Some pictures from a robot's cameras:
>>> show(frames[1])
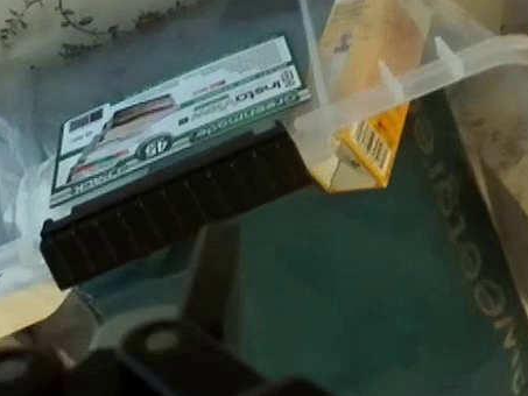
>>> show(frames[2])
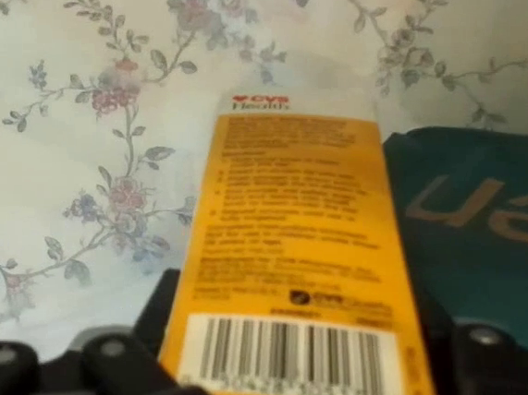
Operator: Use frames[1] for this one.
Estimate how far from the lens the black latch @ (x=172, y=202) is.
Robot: 0.391 m or so.
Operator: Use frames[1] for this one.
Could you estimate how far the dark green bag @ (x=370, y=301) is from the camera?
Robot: It's 0.526 m away.
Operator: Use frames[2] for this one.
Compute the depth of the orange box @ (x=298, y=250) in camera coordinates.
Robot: Roughly 0.151 m.
